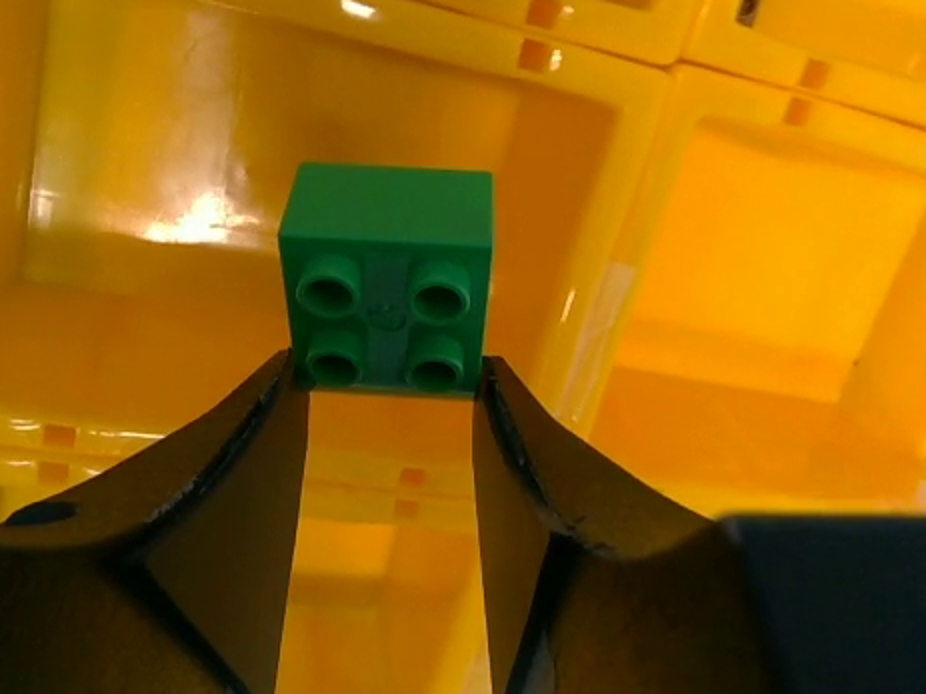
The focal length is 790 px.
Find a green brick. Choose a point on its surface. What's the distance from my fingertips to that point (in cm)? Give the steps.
Where the fingertips would meet: at (390, 368), depth ≈ 14.9 cm
Green brick: at (387, 245), depth ≈ 11.5 cm
Forward = object depth - fingertip depth = 11.5 - 14.9 = -3.4 cm
Right of the fingertips ≈ 0.1 cm
Down from the fingertips ≈ -2.2 cm
Distance = √(forward² + right² + down²) = √((-3.4)² + 0.1² + (-2.2)²) = 4.1 cm
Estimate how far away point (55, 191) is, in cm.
23.8
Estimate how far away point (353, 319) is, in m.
0.123
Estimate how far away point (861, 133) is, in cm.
19.4
